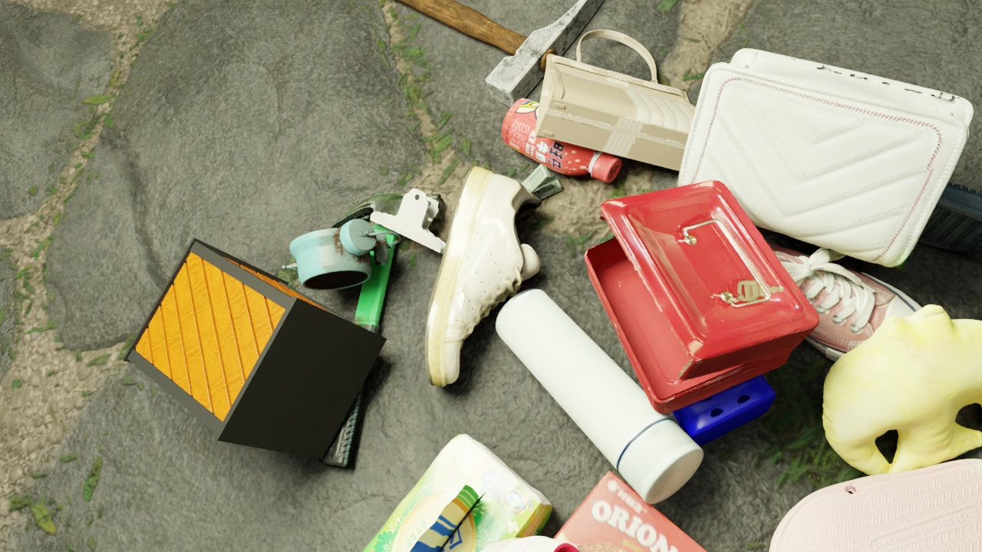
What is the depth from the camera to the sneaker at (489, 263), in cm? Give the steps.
Edge pixels: (502, 175), (446, 386)
True size across the view ≈ 23.1 cm
Size in pixels = √((502 − 446)² + (386 − 175)²) = 218 px
Focal length ≈ 700 px
Depth = focal length × true size ÷ size in pixels = 700 × 23.1 ÷ 218 = 74.2 cm
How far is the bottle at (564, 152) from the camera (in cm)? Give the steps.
Edge pixels: (508, 110), (612, 182)
True size across the view ≈ 14.2 cm
Size in pixels = √((612 − 508)² + (182 − 110)²) = 126 px
Depth = focal length × true size ÷ size in pixels = 700 × 14.2 ÷ 126 = 78.9 cm
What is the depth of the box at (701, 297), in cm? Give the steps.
Edge pixels: (649, 192), (741, 382)
True size across the view ≈ 17.6 cm
Size in pixels = √((741 − 649)² + (382 − 192)²) = 211 px
Depth = focal length × true size ÷ size in pixels = 700 × 17.6 ÷ 211 = 58.4 cm
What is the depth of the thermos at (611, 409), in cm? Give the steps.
Edge pixels: (507, 301), (683, 485)
True size across the view ≈ 23.6 cm
Size in pixels = √((683 − 507)² + (485 − 301)²) = 255 px
Depth = focal length × true size ÷ size in pixels = 700 × 23.6 ÷ 255 = 64.8 cm
